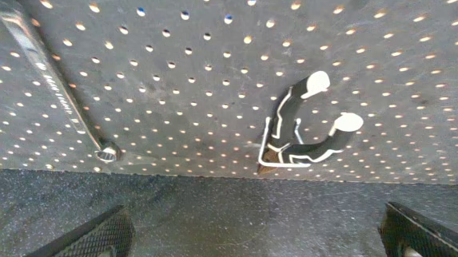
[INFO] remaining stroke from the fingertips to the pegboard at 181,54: 0.106 m.
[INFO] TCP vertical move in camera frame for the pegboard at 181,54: Up.
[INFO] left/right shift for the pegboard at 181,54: 0.054 m to the left.
